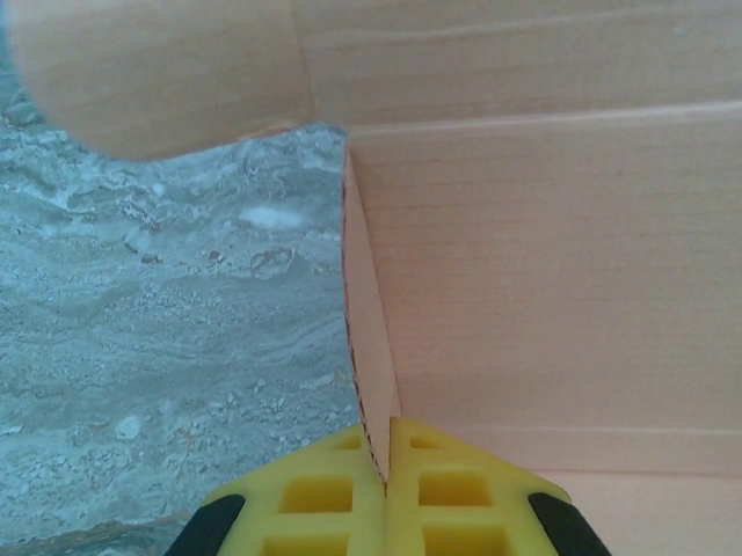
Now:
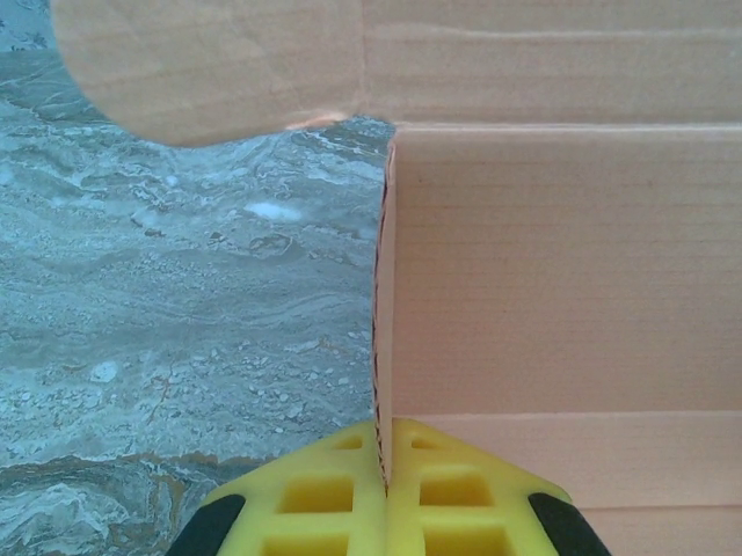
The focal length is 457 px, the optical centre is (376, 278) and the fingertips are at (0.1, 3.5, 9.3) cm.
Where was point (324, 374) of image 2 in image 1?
[343, 413]
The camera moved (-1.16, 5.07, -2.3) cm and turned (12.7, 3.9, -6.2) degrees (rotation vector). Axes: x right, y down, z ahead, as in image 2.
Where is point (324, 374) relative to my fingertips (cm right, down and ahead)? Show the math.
Same point in image 1: (343, 413)
Lens distortion: small
Corrected for the turn = (343, 413) rotated by (-12.7, -3.9, 6.2) degrees = (285, 528)
Shift in y = 528 − 374 = 154 px
Pixels from centre = 528 − 278 = 250 px
Depth = (focal length × move down − pixels from centre × move ahead) ÷ shift = (457 × 5.07 − 250 × (-2.3)) ÷ 154 = (2316.99 − (-575)) ÷ 154 = 2891.99 ÷ 154 = 18.8 cm
Right of the camera = (x − centre x) × depth ÷ focal length = (324 − 376) × 18.8 ÷ 457 = -2.1 cm
Down from the camera = (y − centre y) × depth ÷ focal length = (374 − 278) × 18.8 ÷ 457 = 3.9 cm
Offset = (right, down, depth) − fingertips = (-2.1, 3.9, 18.8) − (0.1, 3.5, 9.3) = (-2.2, 0.4, 9.5) cm
Would closing now pinch that exact spot? no
